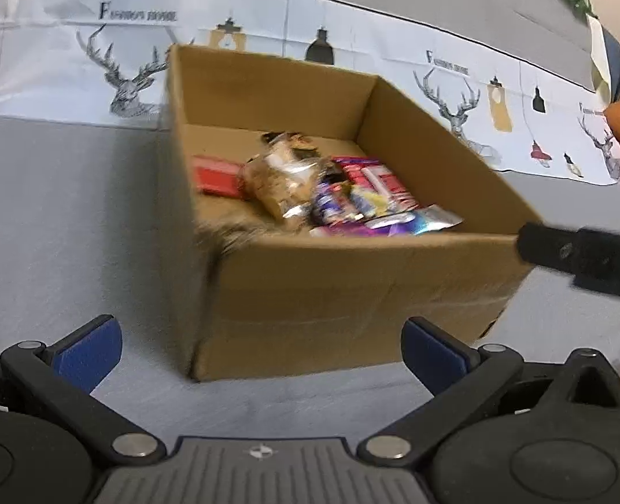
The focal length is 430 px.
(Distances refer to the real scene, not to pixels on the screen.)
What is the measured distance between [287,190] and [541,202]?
502mm

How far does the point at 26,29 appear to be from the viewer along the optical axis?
491 millimetres

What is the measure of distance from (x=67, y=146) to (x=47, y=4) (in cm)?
27.8

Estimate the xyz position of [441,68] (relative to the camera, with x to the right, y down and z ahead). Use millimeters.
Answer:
(276, -365, 792)

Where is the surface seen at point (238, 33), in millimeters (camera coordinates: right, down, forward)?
(-111, -355, 632)

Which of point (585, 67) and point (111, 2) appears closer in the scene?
point (111, 2)

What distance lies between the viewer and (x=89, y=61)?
554mm

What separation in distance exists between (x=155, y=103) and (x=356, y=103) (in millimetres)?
294

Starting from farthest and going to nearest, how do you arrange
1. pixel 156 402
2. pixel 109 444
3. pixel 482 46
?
1. pixel 482 46
2. pixel 156 402
3. pixel 109 444

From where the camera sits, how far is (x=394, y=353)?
1.131 feet

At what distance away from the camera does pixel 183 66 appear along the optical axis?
452 mm

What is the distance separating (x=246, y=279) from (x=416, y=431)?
0.179 meters

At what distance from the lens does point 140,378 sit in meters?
0.276

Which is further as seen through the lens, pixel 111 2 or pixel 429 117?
pixel 111 2

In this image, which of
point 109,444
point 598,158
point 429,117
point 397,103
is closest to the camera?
point 109,444

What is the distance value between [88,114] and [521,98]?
91.2 cm

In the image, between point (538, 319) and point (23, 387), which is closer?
point (23, 387)

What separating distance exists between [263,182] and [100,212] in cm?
16.3

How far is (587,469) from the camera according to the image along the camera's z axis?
0.051 meters

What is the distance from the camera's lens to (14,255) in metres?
0.307

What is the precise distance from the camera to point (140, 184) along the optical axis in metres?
0.435

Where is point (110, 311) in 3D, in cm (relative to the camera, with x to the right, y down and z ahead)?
(-15.1, 4.8, 30.2)

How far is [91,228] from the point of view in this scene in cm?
36.1
